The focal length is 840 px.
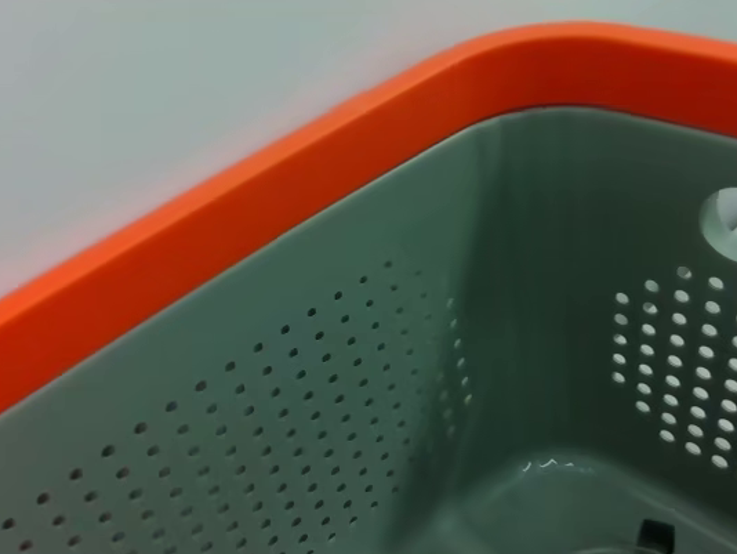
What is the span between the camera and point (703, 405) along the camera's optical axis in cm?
29.6

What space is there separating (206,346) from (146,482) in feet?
0.147

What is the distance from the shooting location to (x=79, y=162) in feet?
0.667

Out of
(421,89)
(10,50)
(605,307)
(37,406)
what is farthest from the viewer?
(605,307)

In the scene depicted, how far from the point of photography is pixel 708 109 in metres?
0.230

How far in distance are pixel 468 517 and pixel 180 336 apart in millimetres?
170

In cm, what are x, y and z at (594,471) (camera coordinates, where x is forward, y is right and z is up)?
(34.9, 9.2, -8.0)

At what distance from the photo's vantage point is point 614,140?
255 millimetres

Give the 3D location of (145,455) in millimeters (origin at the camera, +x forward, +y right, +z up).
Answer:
(241, -64, -51)

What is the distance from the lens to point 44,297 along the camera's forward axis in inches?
7.95

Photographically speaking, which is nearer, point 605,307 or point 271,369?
point 271,369

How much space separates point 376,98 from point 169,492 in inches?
5.20

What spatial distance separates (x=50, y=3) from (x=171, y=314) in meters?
0.083

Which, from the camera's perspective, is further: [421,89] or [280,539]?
[280,539]

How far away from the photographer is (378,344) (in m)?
0.286

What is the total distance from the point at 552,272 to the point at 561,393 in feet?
0.205

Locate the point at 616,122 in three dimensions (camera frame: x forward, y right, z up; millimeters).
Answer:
(251, 73, 46)

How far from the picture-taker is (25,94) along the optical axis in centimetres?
18.8

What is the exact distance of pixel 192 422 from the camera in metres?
0.247

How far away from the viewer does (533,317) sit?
12.28 inches

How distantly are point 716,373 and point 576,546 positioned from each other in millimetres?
92

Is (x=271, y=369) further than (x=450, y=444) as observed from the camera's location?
No

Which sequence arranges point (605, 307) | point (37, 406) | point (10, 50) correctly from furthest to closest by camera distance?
point (605, 307)
point (37, 406)
point (10, 50)
